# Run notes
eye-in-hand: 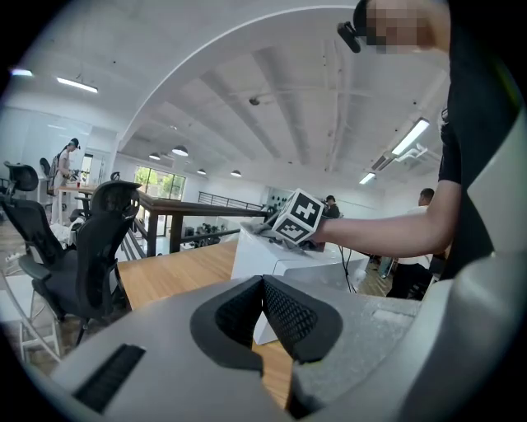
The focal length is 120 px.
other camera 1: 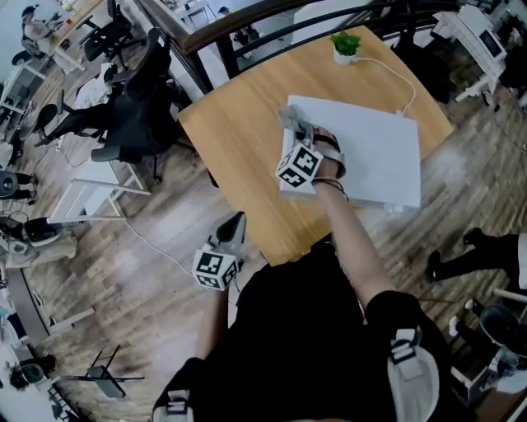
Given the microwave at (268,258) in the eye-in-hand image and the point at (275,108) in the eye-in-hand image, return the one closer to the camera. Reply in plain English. It's the microwave at (268,258) in the eye-in-hand image.
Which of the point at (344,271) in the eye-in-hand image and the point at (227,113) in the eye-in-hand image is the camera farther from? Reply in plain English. The point at (227,113) in the eye-in-hand image is more distant.
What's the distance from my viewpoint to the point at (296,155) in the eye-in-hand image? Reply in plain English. Somewhere near 16.7 feet.
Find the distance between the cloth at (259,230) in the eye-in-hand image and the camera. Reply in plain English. I'd estimate 1.2 feet.
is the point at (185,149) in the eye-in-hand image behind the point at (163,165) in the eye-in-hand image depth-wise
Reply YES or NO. NO
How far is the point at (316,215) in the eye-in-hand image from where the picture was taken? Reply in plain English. Approximately 0.7 feet.
